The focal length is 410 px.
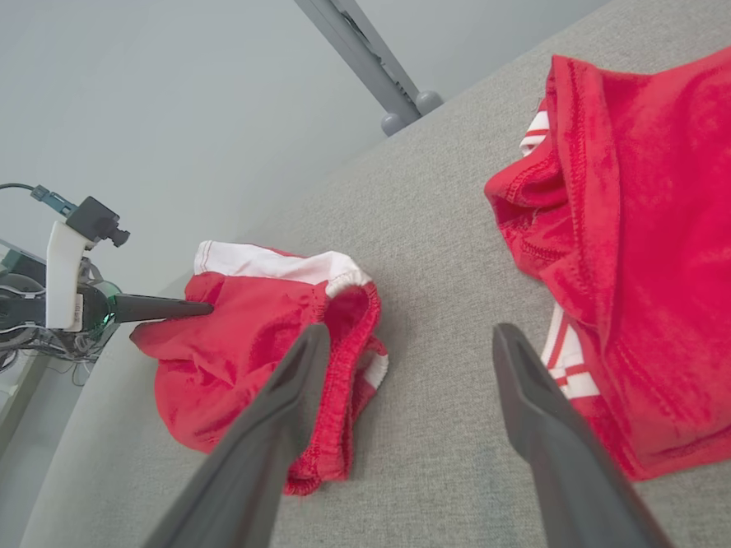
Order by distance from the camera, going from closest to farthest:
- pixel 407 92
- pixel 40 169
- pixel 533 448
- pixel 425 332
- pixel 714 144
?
pixel 533 448, pixel 714 144, pixel 425 332, pixel 407 92, pixel 40 169

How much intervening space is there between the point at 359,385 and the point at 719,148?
192 millimetres

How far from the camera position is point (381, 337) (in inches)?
9.39

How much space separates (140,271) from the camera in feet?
3.782

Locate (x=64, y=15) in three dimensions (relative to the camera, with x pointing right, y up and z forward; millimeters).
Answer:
(-440, 380, 636)

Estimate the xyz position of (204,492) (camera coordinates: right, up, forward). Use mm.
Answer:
(-25, -34, 63)

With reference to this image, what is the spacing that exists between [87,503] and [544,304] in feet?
1.540

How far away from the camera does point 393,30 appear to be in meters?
0.607

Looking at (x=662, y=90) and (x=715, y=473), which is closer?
(x=715, y=473)

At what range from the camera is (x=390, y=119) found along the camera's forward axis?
28.23 inches

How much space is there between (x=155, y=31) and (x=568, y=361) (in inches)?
29.37

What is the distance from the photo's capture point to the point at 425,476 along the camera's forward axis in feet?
0.583

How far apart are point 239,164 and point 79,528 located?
634 millimetres

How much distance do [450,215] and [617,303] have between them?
0.480ft

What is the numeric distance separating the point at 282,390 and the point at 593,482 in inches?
2.34

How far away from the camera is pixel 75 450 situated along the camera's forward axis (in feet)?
1.657

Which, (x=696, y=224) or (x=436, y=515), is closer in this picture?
(x=696, y=224)

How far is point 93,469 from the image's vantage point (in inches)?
16.91

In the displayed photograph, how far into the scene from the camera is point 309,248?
1.185 feet

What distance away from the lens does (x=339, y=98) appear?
70.0 cm

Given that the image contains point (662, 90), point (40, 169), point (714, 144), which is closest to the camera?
point (714, 144)

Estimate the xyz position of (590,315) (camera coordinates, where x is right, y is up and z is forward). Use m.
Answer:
(0.079, -0.014, 0.135)

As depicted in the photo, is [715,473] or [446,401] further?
[446,401]
